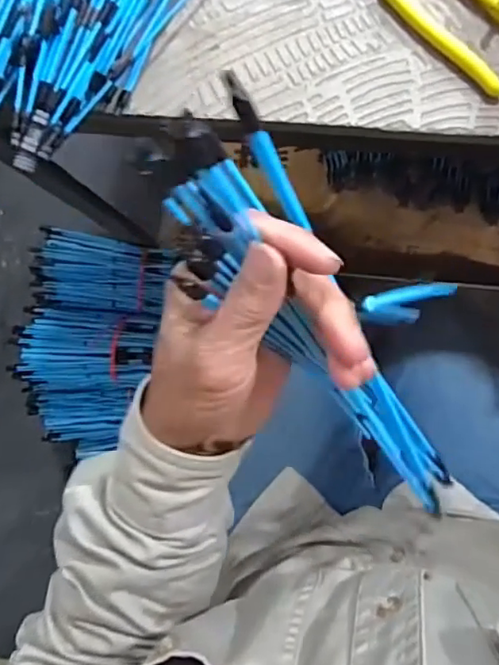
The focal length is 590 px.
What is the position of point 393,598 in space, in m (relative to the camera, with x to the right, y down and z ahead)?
(0.068, 0.126, 0.275)

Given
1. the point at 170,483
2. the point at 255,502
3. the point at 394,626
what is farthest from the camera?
the point at 255,502

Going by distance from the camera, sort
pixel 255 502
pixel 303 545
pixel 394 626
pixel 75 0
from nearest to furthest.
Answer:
pixel 394 626
pixel 75 0
pixel 303 545
pixel 255 502

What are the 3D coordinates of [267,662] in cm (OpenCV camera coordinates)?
(0.8, 14.6, 26.2)

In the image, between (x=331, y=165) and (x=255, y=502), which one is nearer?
(x=255, y=502)

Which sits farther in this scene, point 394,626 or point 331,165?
point 331,165

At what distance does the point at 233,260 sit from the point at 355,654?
0.568ft

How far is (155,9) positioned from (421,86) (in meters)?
0.182

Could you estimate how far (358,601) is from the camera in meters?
0.287

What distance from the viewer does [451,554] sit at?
40.7 cm

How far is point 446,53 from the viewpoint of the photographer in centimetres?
36.2

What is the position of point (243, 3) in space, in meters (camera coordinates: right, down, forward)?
(-0.003, -0.221, 0.391)

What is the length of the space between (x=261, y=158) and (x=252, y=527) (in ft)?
1.296

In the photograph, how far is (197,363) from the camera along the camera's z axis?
0.238 metres

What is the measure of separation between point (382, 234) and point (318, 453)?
21.00 inches

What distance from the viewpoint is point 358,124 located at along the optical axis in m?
0.373

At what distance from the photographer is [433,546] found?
42.1 centimetres

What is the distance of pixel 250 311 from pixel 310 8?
0.860 feet

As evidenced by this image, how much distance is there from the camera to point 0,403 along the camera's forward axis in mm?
1232

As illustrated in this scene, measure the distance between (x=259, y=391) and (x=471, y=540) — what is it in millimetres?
221

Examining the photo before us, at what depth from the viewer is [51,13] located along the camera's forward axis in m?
0.356

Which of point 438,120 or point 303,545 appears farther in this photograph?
point 303,545

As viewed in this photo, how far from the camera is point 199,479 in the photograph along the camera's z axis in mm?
284
